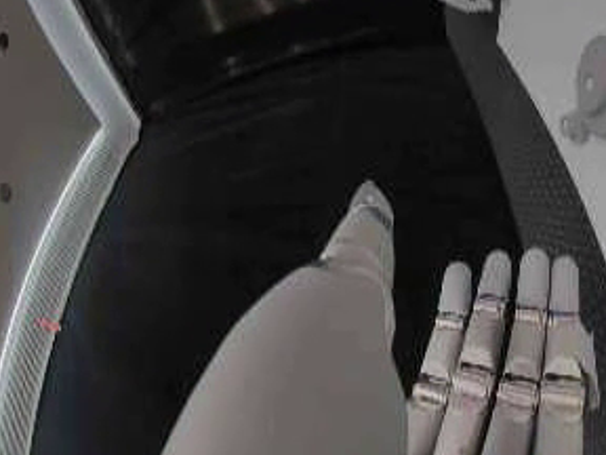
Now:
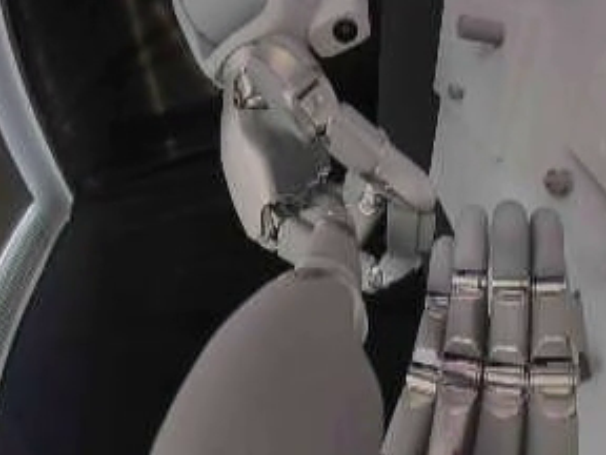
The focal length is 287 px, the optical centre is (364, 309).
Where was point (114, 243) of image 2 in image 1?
[178, 156]
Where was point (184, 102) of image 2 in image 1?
[241, 20]
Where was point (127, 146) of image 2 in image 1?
[187, 68]
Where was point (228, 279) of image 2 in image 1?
[291, 177]
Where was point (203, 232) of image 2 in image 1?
[266, 138]
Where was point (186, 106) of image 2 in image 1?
[243, 23]
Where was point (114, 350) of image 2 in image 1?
[178, 249]
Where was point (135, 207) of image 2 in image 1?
[198, 123]
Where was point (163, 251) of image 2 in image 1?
[226, 158]
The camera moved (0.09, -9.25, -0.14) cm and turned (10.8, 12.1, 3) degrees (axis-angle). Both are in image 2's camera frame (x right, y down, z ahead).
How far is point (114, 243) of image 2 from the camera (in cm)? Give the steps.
In image 1: (178, 156)
Lens distortion: too large to triangulate
Estimated depth ≈ 107.4 cm
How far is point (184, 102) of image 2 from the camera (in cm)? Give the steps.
In image 1: (241, 20)
Lens distortion: too large to triangulate
Estimated depth ≈ 124.2 cm
